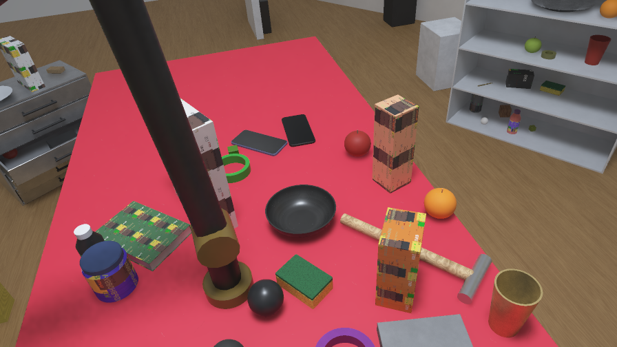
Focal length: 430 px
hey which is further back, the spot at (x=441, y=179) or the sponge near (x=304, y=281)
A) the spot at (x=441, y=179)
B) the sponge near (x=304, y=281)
A

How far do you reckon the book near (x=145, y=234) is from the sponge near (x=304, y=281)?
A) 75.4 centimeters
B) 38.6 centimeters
B

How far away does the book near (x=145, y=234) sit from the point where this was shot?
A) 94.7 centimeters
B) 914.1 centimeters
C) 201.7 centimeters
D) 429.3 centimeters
A

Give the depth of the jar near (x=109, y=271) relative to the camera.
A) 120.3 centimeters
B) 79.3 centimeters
B

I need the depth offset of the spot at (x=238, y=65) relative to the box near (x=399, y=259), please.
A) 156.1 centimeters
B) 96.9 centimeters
B

